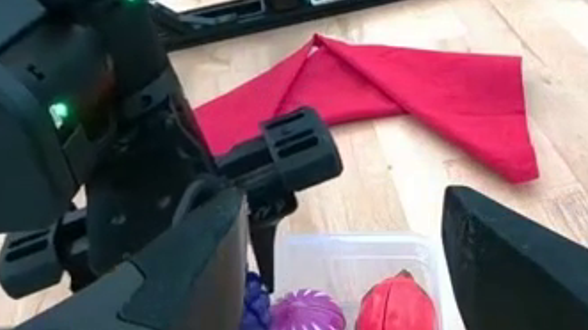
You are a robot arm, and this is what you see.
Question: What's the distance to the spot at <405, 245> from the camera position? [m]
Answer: Roughly 0.422 m.

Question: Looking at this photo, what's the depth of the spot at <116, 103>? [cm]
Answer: That's 24.3 cm.

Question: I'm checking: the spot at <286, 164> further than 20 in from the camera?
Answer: no

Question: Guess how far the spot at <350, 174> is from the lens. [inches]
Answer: Depth: 20.4 in.

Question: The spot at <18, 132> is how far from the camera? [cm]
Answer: Maybe 17.2 cm.

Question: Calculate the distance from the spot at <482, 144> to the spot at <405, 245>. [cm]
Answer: Somewhere around 13.2 cm.

